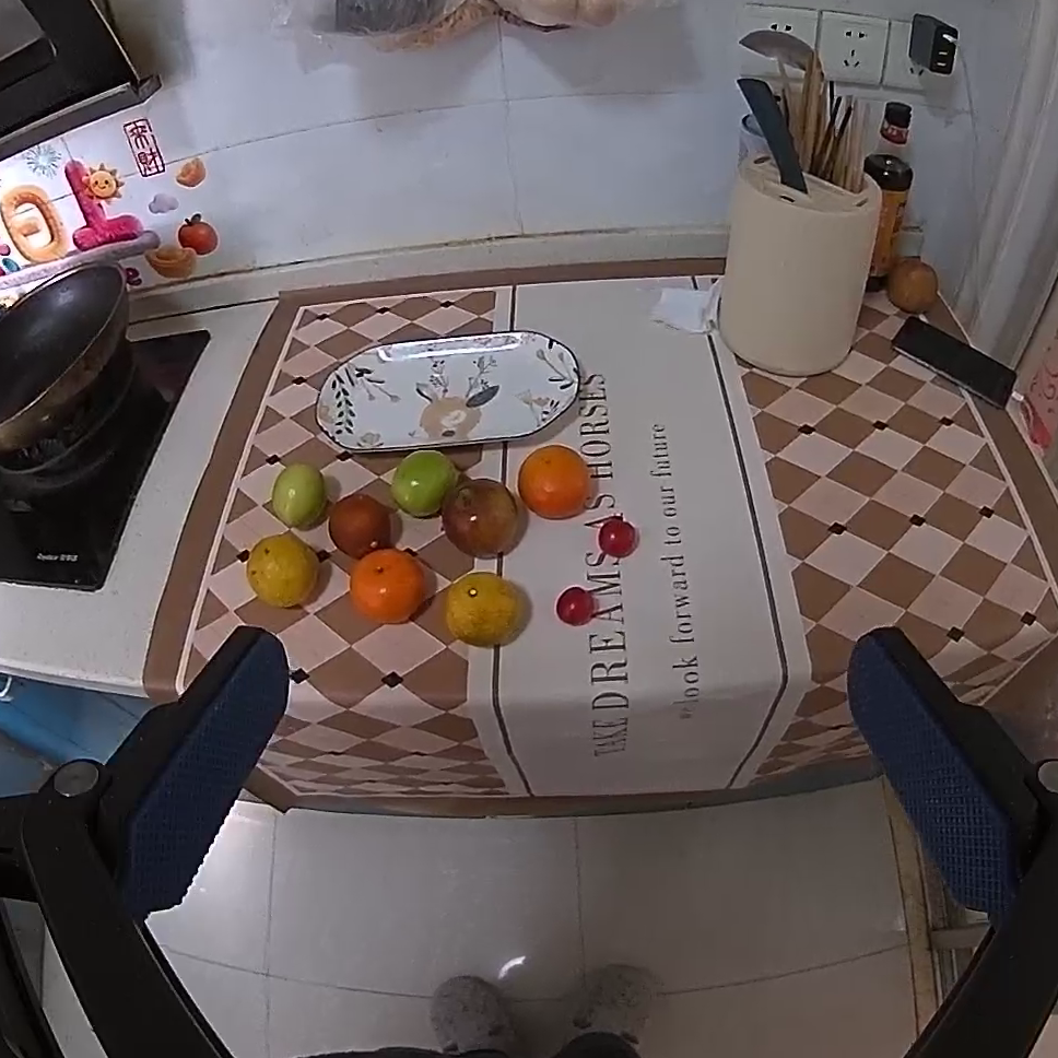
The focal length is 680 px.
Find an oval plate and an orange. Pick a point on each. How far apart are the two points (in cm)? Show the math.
Oval plate: at (490, 389), depth ≈ 70.0 cm
Orange: at (556, 478), depth ≈ 57.8 cm
Gap across the image ≈ 11.1 cm
Depth gap = 70.0 - 57.8 = 12.2 cm
Total distance = √(gap across the image² + depth gap²) = √(11.1² + 12.2²) = 16.5 cm
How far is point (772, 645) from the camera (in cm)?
50.2
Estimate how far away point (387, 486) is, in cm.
63.3
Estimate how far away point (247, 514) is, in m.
0.617
